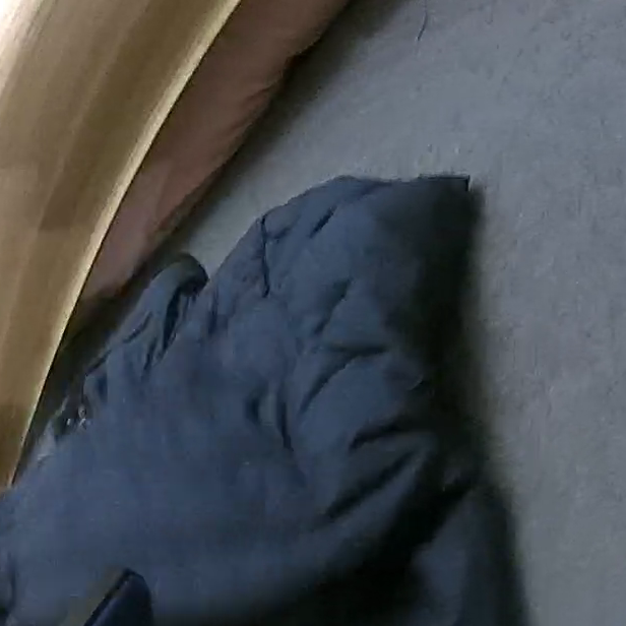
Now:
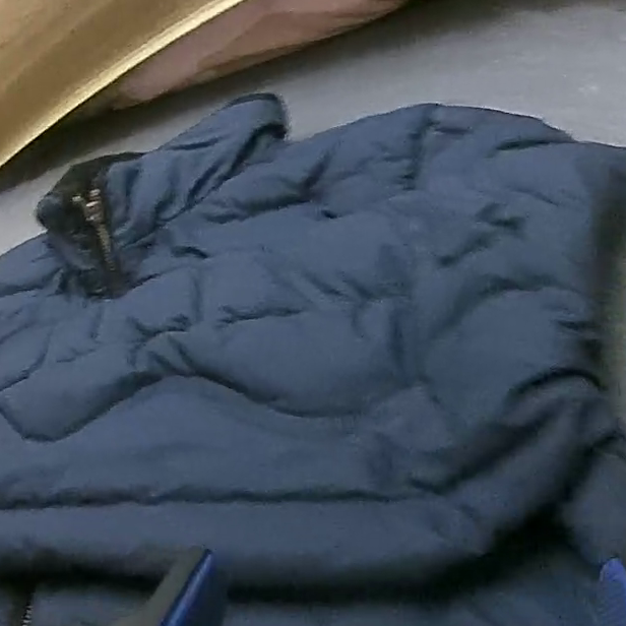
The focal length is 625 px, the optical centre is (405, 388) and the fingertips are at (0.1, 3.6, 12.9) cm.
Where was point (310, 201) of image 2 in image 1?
[214, 347]
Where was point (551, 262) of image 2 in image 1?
[362, 328]
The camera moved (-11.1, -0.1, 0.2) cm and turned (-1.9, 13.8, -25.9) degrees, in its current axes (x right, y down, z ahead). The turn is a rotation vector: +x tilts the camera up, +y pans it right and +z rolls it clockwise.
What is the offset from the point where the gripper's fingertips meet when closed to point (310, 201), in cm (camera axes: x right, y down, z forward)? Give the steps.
Same point in image 1: (214, 347)
Lens distortion: small
Without the rotation = (214, 347) rotated by (1.9, -13.8, 25.9) degrees = (85, 197)
Disparity in x = 85 - 310 = -225 px
Pixels from centre = 85 - 405 = -320 px
Depth = (focal length × move right - pixels from centre × move ahead) / disparity = (625 × (-11.1) - (-320) × 0.2) / (-225) = (-6937.5 - (-64)) / (-225) = -6873.5 / (-225) = 30.5 cm
Right of the camera ≈ -4.8 cm
Down from the camera ≈ -9.5 cm
Offset = (right, down, depth) - fingertips = (-4.8, -9.5, 30.5) - (0.1, 3.6, 12.9) = (-4.9, -13.1, 17.6) cm
Between the fingers? no
